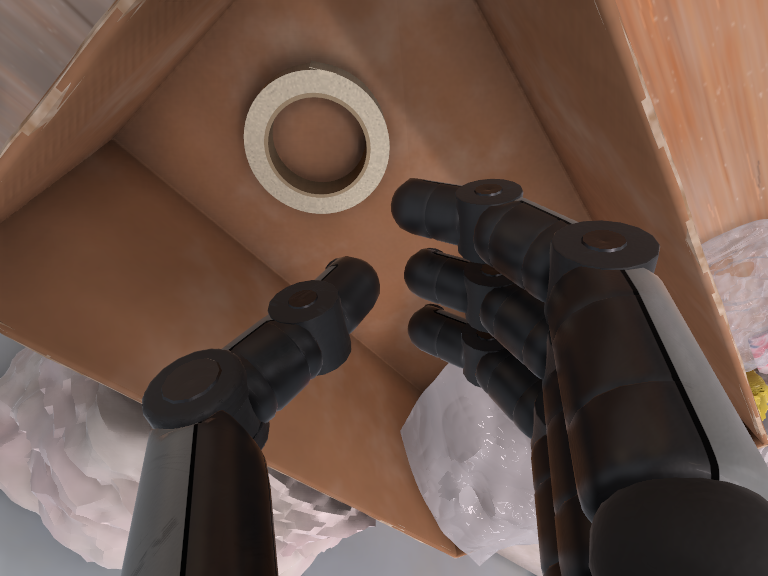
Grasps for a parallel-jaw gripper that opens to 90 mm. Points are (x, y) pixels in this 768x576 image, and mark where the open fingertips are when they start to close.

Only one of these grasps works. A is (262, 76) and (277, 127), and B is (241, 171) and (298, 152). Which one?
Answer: B

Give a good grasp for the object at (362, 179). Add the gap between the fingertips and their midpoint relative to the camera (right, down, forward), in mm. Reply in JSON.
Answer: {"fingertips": [[349, 146], [398, 154]], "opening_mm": 42, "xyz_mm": [-8, -115, 351]}

